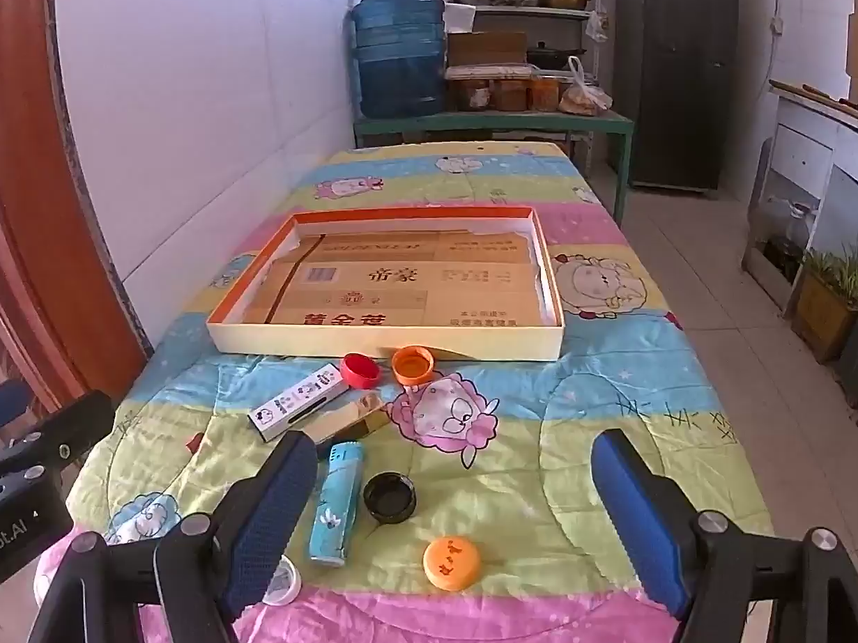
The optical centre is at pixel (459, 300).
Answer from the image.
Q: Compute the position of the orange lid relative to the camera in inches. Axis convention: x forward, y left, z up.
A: (7.7, 0.1, -4.9)
